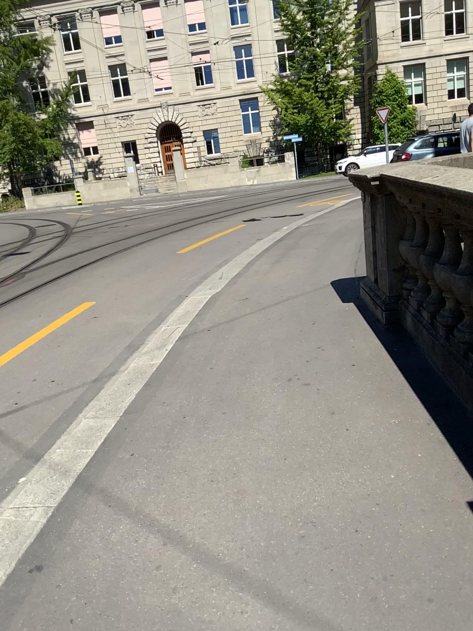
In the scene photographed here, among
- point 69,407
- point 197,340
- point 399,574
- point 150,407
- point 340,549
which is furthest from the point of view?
point 197,340

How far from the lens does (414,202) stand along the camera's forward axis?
2.93 metres

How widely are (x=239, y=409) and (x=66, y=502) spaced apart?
1.00m

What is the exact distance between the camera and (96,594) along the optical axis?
5.81 feet

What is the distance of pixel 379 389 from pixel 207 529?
4.39 feet

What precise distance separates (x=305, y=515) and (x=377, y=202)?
91.9 inches

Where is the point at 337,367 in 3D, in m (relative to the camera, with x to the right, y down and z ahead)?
(0.62, 0.33, 3.23)

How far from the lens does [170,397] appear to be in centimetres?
313

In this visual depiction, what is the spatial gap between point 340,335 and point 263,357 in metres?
0.62

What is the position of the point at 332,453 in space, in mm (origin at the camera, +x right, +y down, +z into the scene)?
(423, 622, 2336)

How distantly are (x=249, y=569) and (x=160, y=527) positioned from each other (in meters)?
0.44

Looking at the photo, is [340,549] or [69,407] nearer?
[340,549]

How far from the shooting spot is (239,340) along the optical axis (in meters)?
3.86

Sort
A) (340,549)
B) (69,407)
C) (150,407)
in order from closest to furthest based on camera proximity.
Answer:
(340,549)
(150,407)
(69,407)

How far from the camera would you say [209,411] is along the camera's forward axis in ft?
9.50

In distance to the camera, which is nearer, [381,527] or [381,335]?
[381,527]

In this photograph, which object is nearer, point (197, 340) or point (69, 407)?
point (69, 407)

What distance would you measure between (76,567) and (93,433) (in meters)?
0.98

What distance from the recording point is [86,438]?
2.79 m

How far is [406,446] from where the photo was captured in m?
2.31

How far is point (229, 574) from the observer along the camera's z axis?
176 cm

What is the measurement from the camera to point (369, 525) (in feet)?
6.16

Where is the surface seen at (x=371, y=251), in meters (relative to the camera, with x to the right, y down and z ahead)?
(0.99, -0.46, 3.87)
